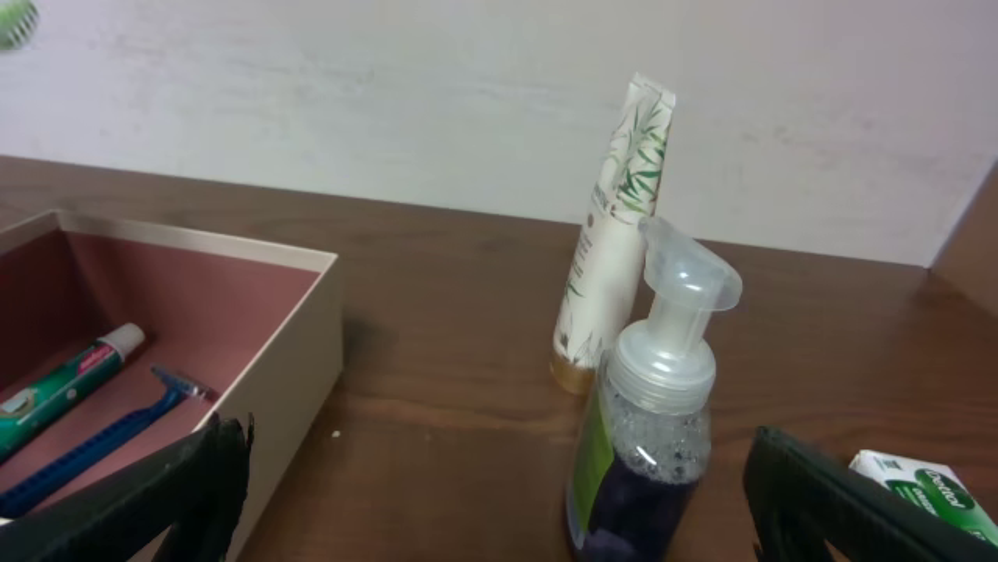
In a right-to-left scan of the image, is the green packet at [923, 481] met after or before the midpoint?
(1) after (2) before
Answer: 2
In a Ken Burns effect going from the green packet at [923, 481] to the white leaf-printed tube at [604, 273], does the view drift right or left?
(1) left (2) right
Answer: 1
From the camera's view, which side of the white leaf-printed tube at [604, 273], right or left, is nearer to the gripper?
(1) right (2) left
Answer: 2
